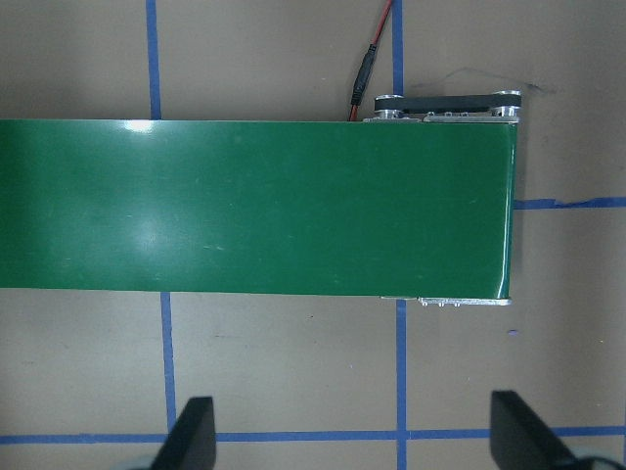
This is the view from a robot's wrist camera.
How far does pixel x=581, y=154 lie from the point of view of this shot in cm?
The camera is 45.2 cm from pixel x=581, y=154.

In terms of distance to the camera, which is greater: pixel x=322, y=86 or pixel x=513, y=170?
Pixel x=322, y=86 is deeper.

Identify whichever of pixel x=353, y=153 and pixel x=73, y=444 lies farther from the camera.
Pixel x=73, y=444 is deeper.

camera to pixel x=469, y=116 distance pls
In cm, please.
Depth: 39.5 cm.

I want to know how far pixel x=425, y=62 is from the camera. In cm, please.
I'd estimate 44.7 cm.

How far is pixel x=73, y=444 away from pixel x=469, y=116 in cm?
I'd say 53.0 cm.

